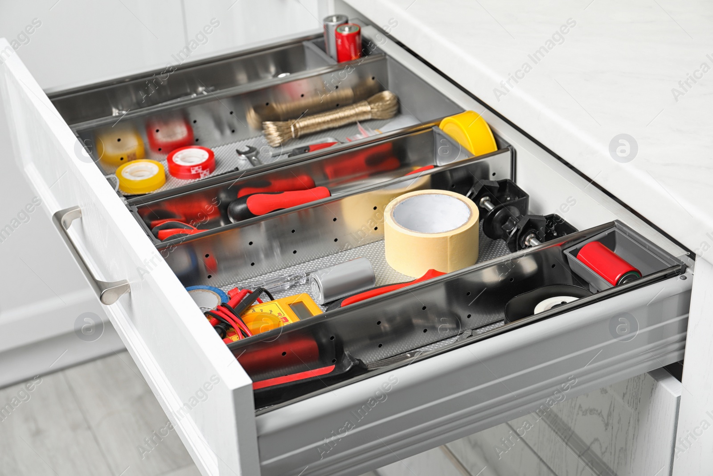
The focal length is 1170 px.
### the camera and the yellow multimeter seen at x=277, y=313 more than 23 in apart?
yes

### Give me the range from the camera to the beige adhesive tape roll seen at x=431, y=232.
Its depth is about 46.5 in.

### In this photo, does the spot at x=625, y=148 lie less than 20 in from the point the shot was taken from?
no

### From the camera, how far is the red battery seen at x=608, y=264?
The camera is 40.7 in from the red battery seen at x=608, y=264.

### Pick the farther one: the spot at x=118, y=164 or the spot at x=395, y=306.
Farther: the spot at x=118, y=164

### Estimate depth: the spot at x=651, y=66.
Close to 44.5 in.

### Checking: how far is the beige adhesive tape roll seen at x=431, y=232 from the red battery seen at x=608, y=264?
Straight line: 8.3 in.

